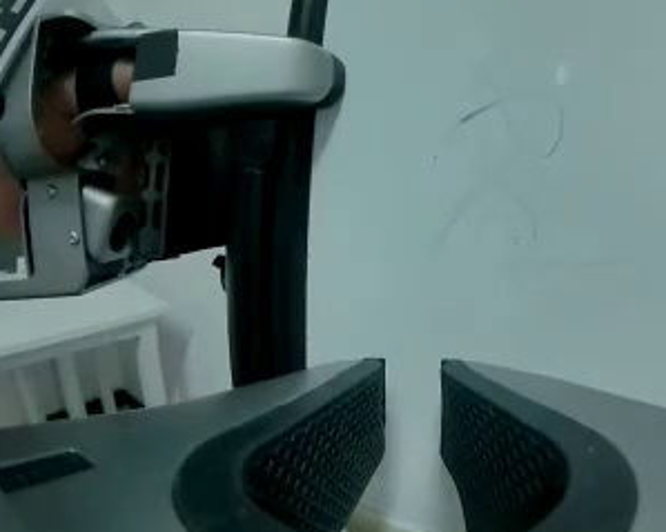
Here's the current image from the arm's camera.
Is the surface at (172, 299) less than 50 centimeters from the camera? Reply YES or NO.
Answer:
NO.
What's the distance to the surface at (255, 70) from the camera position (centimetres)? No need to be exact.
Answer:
11 centimeters.
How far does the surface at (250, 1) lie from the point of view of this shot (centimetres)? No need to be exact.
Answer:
73 centimeters.
